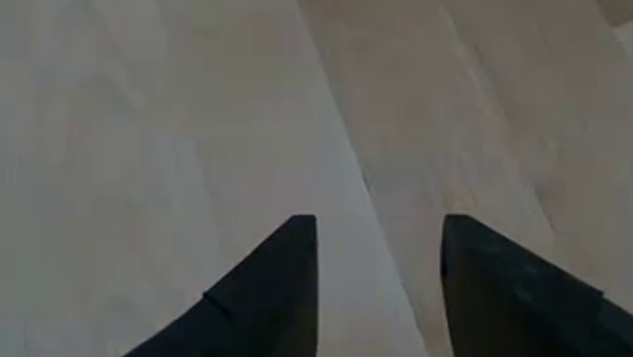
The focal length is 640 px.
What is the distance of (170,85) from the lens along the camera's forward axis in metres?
0.195

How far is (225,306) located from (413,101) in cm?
12.7

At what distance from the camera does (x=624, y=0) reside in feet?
0.629

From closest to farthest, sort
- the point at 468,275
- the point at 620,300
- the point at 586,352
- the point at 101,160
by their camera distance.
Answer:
the point at 586,352
the point at 468,275
the point at 620,300
the point at 101,160

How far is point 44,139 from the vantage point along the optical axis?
0.193 metres

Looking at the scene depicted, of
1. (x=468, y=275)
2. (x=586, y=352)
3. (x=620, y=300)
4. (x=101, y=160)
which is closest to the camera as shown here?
(x=586, y=352)

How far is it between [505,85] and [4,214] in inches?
5.96

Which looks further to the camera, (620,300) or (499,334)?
(620,300)

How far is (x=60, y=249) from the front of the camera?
0.599ft

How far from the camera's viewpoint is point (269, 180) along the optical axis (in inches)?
7.24

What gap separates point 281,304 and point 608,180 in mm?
135

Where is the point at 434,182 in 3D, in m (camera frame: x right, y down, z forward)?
(0.033, 0.001, 0.180)

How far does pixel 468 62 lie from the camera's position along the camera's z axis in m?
0.190

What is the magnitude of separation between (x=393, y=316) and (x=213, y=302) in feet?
0.343

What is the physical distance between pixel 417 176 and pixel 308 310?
4.02 inches

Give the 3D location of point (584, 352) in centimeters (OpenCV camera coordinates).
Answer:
(2.6, 1.7, 6.3)

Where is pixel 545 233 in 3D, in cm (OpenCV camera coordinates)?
(6.2, 1.5, 17.4)

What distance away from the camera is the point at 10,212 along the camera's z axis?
0.187 m

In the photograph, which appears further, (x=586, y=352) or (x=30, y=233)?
(x=30, y=233)

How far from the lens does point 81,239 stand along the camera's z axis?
18.3 centimetres

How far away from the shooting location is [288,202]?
182 millimetres

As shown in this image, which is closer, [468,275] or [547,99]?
[468,275]

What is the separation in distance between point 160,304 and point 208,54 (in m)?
0.076
